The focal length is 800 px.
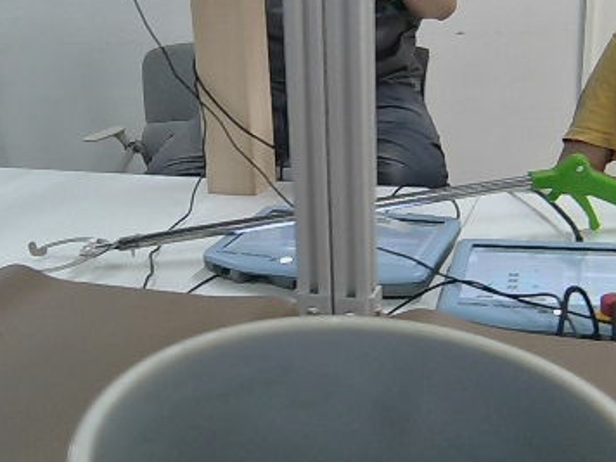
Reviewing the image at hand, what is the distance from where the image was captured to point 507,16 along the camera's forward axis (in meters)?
2.388

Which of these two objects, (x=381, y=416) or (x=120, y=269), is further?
(x=120, y=269)

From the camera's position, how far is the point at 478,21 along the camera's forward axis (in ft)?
7.943

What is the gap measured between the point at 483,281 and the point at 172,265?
41.6 centimetres

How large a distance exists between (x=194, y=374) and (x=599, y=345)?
53.9 cm

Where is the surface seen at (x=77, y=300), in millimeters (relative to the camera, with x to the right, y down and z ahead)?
(-216, 65, 742)

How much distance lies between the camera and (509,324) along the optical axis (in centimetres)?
80.8

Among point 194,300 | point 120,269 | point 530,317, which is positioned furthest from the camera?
point 120,269

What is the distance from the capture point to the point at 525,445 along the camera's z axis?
0.442 ft

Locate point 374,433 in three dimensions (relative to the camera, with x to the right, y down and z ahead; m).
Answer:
(0.012, 0.037, 0.148)

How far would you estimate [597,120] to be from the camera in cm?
155.9

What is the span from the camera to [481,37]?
243.0cm

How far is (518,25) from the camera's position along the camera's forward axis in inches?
93.91

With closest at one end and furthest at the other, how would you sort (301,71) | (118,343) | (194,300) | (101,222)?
(301,71)
(118,343)
(194,300)
(101,222)

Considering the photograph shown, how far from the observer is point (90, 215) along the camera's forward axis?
1310mm

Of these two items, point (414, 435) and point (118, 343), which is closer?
point (414, 435)

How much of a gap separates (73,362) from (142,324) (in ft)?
0.249

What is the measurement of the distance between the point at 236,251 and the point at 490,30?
164.2 cm

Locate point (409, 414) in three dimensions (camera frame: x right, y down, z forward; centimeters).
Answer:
(1.8, 3.3, 14.6)

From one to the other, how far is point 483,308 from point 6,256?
687 millimetres

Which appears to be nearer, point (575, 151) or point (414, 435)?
point (414, 435)

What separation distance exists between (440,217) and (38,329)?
0.603 m

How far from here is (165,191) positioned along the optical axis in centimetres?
141.8
